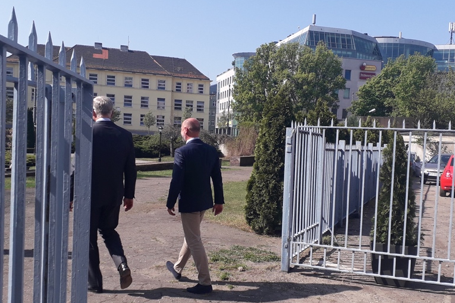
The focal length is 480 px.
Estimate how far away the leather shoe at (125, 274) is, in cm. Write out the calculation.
Edges: (122, 262), (127, 288)
Real span across the line of sight: about 24.4 cm
Apparent span = sqrt((127 - 122)^2 + (288 - 262)^2) = 26 px
Depth = focal length * real span / apparent span = 480 * 24.4 / 26 = 450.5 cm
